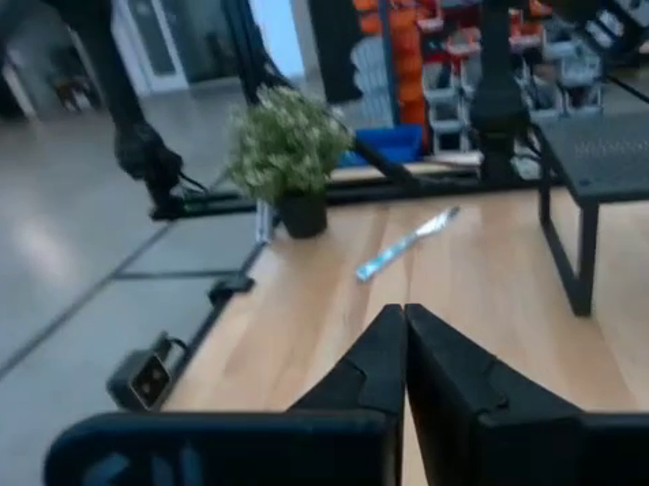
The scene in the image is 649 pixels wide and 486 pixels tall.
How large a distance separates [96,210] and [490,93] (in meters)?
3.669

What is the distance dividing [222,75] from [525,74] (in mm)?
4046

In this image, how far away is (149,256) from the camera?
2.735 meters

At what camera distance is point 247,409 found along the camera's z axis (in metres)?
0.411

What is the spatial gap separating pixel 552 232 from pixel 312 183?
317 millimetres

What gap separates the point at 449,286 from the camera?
503 millimetres

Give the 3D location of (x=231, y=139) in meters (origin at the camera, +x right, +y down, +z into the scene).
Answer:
(-0.125, -0.141, 0.609)

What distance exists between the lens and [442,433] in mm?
69

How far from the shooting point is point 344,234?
0.672m

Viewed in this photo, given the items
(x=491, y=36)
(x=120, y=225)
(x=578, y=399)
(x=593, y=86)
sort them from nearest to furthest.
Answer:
(x=578, y=399) < (x=491, y=36) < (x=593, y=86) < (x=120, y=225)

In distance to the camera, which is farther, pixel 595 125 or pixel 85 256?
pixel 85 256

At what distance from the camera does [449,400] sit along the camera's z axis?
0.065 metres

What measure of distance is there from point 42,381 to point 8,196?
11.074 feet

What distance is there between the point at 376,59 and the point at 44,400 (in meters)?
2.384

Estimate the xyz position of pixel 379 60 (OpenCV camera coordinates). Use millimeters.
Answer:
(335, -1094, 2612)

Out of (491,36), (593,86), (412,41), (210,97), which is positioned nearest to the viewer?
(491,36)

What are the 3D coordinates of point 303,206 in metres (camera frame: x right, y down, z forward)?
(-0.029, -0.053, 0.644)

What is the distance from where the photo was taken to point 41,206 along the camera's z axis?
159.42 inches

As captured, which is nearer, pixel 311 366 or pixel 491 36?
pixel 311 366

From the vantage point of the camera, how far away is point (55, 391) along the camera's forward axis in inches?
71.37

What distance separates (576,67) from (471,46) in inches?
19.51

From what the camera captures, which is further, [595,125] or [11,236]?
[11,236]

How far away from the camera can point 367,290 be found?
20.95 inches
